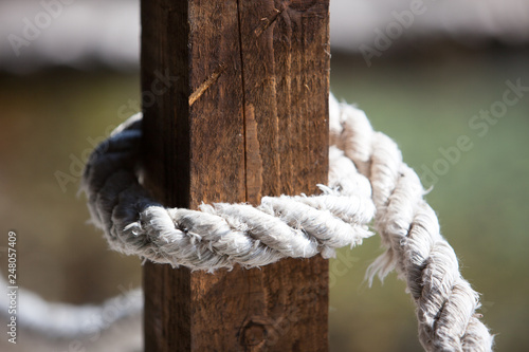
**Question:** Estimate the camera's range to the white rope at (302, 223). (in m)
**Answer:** 0.514 meters

